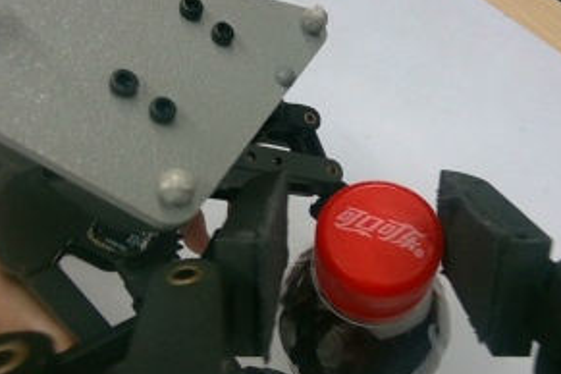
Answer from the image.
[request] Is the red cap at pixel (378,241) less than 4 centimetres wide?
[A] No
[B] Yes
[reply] B
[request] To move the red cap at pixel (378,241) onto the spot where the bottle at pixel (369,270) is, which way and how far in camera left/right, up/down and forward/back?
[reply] left: 0.2 centimetres, down: 0.7 centimetres, forward: 0.4 centimetres
